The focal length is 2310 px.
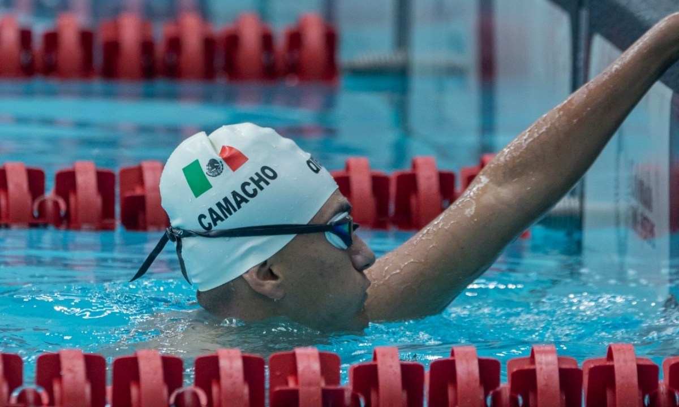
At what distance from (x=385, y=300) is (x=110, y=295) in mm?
1143

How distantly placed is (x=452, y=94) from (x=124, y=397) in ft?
28.3

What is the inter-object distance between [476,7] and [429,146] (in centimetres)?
83

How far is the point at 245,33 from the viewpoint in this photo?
15.8 m

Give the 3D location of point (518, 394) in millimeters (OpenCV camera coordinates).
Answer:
(352, 376, 4551)

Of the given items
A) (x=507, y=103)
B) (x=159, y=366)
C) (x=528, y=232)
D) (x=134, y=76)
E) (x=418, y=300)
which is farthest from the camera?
(x=134, y=76)

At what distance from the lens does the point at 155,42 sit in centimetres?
1566

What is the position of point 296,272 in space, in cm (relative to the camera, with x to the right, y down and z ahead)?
(-9, 15, 487)

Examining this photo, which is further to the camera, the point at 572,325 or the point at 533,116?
the point at 533,116

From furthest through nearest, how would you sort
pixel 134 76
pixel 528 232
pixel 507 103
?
pixel 134 76 → pixel 507 103 → pixel 528 232

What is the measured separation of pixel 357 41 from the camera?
711 inches

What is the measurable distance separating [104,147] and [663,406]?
693 cm

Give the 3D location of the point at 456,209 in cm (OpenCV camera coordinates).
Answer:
(27, 1, 539)

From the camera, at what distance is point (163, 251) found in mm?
7684

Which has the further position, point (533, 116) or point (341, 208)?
point (533, 116)

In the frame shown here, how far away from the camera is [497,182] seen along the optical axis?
5.32m

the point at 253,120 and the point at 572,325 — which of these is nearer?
the point at 572,325

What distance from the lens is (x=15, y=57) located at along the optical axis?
15.3m

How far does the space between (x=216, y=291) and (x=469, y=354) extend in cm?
69

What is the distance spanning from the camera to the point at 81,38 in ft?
51.0

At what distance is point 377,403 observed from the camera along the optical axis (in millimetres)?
4465

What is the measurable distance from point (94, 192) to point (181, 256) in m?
3.27

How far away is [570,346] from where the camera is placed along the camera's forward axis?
5547 millimetres
